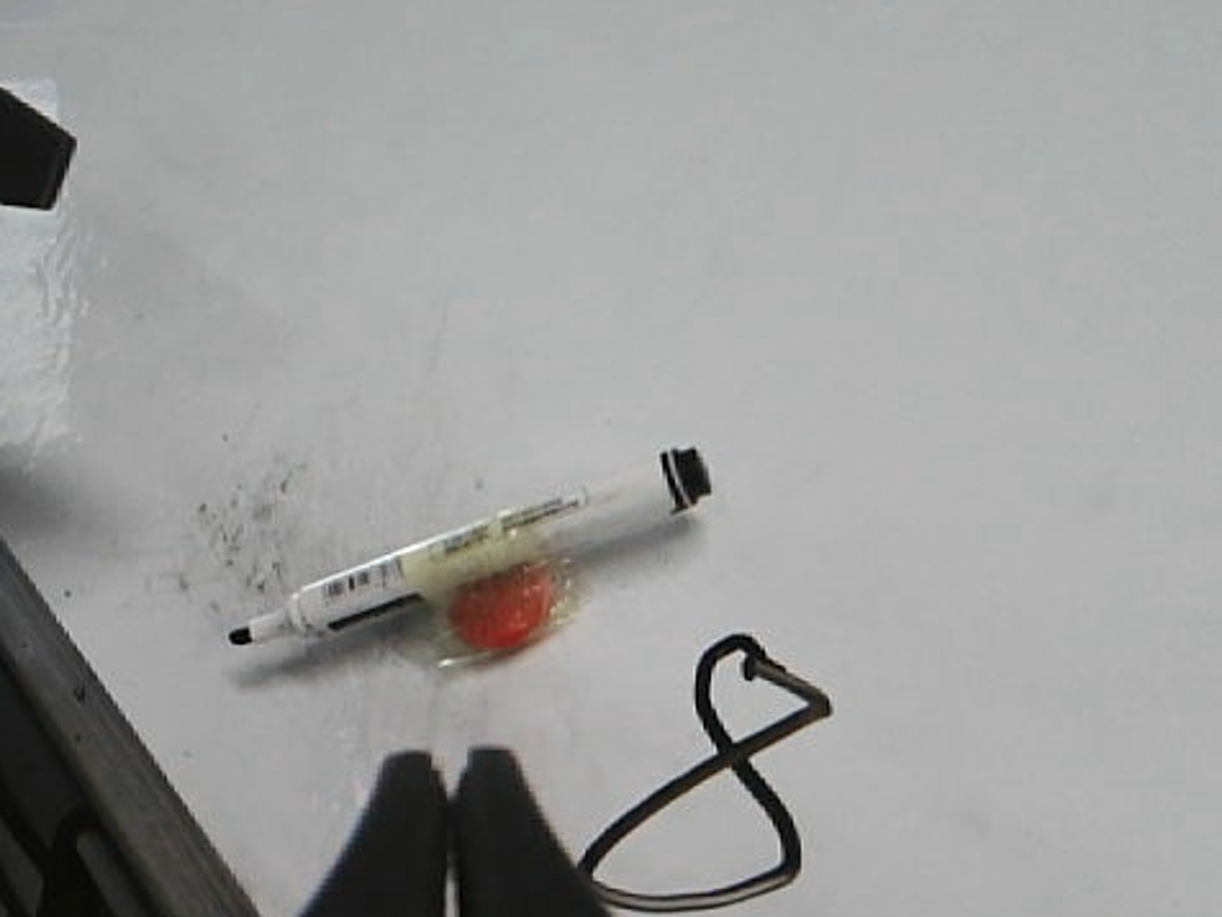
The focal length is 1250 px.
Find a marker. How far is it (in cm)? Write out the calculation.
Position in the image: (609, 509)
Opposite edges: (237, 643), (707, 470)
Size in the image = sqrt((707 - 237)^2 + (643 - 470)^2) = 501 px
Real size: about 13.6 cm
Depth = focal length * real size / size in the image = 1250 * 13.6 / 501 = 33.9 cm
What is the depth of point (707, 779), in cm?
28.2
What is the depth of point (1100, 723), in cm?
24.9
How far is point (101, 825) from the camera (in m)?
0.358
